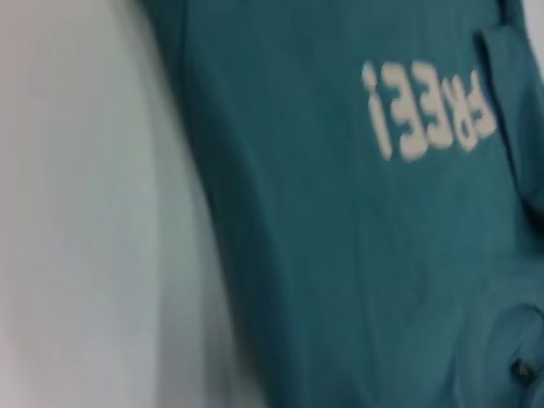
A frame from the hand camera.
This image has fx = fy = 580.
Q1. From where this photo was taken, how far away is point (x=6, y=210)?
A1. 6.3 inches

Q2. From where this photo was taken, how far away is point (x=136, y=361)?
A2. 7.2 inches

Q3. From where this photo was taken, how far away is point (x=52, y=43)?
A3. 7.2 inches

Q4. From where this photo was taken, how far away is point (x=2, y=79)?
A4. 6.6 inches

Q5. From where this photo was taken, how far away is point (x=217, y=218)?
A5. 8.7 inches

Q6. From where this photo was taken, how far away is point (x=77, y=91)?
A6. 7.3 inches

